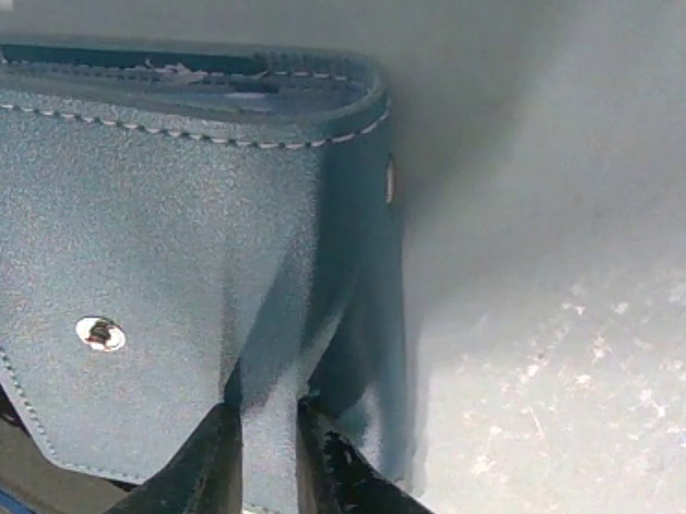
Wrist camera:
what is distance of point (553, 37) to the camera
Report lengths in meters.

Approximately 0.09m

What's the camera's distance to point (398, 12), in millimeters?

Approximately 99mm

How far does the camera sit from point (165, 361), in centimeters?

Approximately 14cm

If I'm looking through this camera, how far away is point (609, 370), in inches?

Approximately 5in

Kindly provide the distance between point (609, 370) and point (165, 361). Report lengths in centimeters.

Approximately 7cm

